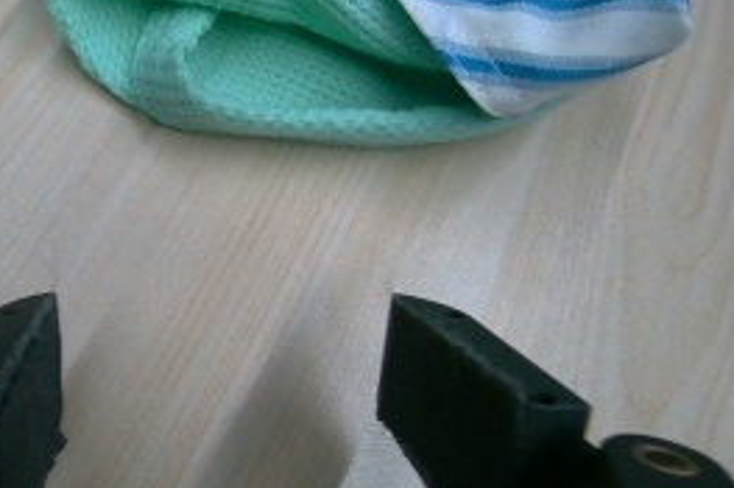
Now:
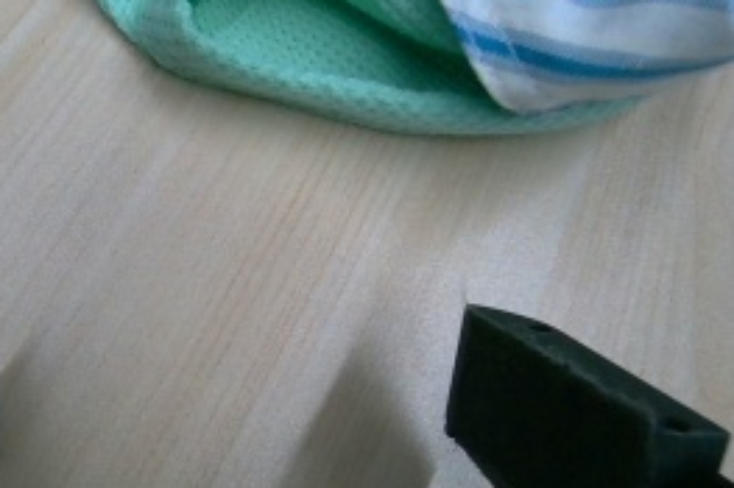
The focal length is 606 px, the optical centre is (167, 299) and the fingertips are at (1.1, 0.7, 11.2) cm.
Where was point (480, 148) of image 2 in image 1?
[437, 152]
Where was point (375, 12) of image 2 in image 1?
[353, 43]
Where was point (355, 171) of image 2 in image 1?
[314, 189]
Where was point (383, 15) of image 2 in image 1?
[362, 45]
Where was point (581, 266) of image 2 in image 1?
[521, 281]
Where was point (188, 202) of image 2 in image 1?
[153, 223]
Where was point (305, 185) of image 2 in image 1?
[265, 204]
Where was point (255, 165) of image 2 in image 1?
[216, 188]
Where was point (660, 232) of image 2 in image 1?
[592, 248]
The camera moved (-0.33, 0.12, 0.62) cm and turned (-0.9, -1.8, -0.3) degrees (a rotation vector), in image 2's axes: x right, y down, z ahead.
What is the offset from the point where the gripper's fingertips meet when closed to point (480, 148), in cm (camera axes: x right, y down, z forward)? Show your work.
In image 1: (437, 152)
Lens distortion: too large to triangulate
Estimated depth ≈ 12.7 cm
Right of the camera = (x - centre x) × depth / focal length = (480 - 167) × 12.7 / 606 = 6.6 cm
Down from the camera = (y - centre y) × depth / focal length = (148 - 299) × 12.7 / 606 = -3.2 cm
From the fingertips = (right, down, depth) - fingertips = (6.6, -3.2, 12.7) - (1.1, 0.7, 11.2) = (5.5, -3.9, 1.5) cm
Between the fingers? no
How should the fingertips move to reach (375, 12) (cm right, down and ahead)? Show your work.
In image 1: (353, 43)
Lens distortion: small
Corrected for the turn = (353, 43) rotated by (0.9, 1.8, 0.3) degrees = (377, 30)
Disparity in y = 30 - 12 = 18 px
Pixels from centre = 30 - 299 = -269 px
Depth = (focal length × move down - pixels from centre × move ahead) / disparity = (606 × 0.12 - (-269) × 0.62) / 18 = (72.72 - (-166.78)) / 18 = 239.5 / 18 = 13.3 cm
Right of the camera = (x - centre x) × depth / focal length = (375 - 167) × 13.3 / 606 = 4.6 cm
Down from the camera = (y - centre y) × depth / focal length = (12 - 299) × 13.3 / 606 = -6.3 cm
From the fingertips = (right, down, depth) - fingertips = (4.6, -6.3, 13.3) - (1.1, 0.7, 11.2) = (3.5, -7.0, 2.1) cm
Between the fingers? no
